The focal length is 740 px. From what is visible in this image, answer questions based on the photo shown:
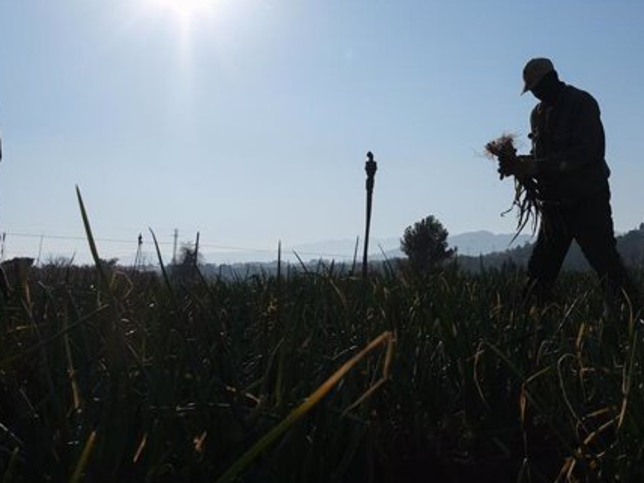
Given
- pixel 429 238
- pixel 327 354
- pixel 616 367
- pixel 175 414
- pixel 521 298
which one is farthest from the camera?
pixel 429 238

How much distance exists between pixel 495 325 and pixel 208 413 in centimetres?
136

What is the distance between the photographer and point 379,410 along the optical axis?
6.71 ft

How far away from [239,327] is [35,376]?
2.27 feet

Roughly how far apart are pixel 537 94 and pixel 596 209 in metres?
1.00

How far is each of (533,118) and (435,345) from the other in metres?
3.78

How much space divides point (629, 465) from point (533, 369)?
2.59 ft

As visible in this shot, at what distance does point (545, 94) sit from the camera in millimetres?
5415

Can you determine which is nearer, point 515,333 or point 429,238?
point 515,333

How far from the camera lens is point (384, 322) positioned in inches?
97.5

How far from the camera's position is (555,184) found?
5.20m

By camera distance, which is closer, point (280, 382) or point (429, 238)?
point (280, 382)

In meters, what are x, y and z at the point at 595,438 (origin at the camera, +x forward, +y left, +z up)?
(1.58, -0.58, -0.42)

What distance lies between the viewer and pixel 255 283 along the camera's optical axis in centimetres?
440

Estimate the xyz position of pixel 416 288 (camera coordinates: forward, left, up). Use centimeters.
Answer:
(309, -39, -19)

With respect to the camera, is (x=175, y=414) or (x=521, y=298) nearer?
(x=175, y=414)

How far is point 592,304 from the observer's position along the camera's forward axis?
3.67 meters

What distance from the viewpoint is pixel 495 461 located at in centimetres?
191

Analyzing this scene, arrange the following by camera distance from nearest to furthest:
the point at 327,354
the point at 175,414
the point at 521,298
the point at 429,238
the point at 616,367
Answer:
the point at 175,414 < the point at 616,367 < the point at 327,354 < the point at 521,298 < the point at 429,238

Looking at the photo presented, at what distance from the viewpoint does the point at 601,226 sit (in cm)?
500

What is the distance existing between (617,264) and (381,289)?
7.79 ft

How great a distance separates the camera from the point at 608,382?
1.70 m

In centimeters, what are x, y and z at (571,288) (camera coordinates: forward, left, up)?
(572, -192, -36)
